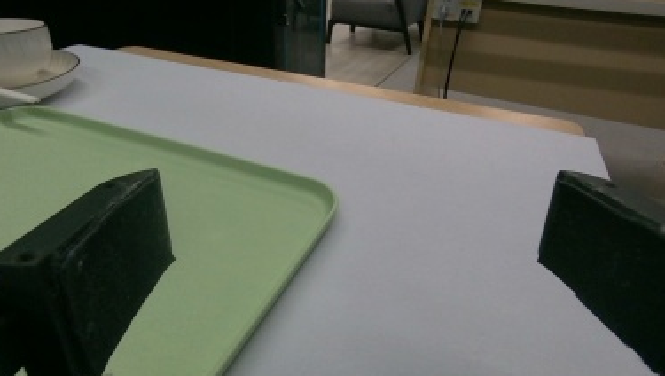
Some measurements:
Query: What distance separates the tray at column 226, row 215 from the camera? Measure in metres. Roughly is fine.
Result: Around 0.28 m.
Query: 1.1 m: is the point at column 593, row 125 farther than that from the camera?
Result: Yes.
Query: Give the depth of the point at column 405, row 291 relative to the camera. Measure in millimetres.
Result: Around 229 mm.
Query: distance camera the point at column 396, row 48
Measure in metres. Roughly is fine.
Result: Around 3.15 m.
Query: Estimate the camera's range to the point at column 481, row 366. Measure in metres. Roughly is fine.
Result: Around 0.19 m.
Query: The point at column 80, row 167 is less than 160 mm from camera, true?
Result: No.
